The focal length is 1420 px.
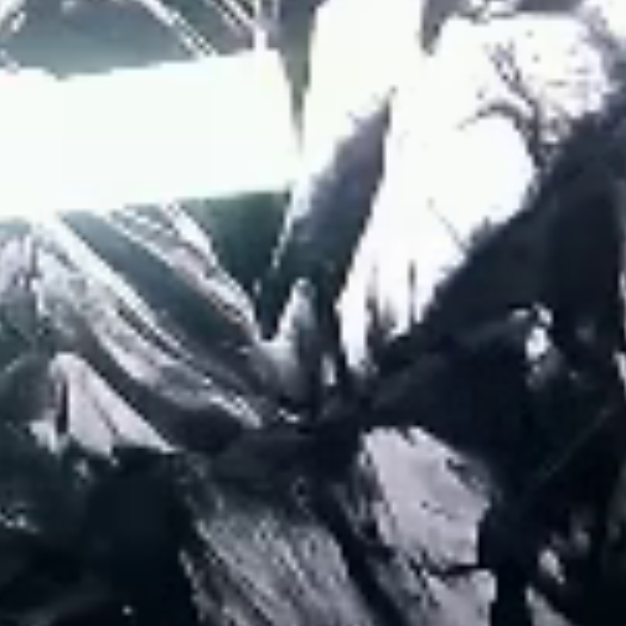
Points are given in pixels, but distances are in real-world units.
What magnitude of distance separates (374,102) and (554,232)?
0.135ft

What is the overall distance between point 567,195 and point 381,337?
44 millimetres

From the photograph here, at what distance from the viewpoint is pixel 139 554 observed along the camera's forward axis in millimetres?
315

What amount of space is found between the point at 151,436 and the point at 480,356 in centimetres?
7.2

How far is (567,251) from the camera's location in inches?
10.81

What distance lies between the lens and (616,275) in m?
0.27

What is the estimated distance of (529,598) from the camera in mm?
300

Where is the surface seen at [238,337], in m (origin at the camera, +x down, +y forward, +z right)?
(0.005, 0.292, -0.015)

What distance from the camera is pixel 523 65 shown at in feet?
0.87

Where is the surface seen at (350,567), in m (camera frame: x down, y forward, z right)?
(0.055, 0.306, 0.008)

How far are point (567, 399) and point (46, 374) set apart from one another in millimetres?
108

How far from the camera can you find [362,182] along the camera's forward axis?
27.7cm

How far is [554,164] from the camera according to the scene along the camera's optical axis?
0.27 meters

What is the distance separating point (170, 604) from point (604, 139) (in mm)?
137

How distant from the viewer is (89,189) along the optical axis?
286 mm

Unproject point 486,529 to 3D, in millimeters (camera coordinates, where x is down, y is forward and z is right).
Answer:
(45, 297, 36)

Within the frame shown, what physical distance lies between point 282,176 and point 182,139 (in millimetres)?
20

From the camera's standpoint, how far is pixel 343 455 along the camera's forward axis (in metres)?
0.30
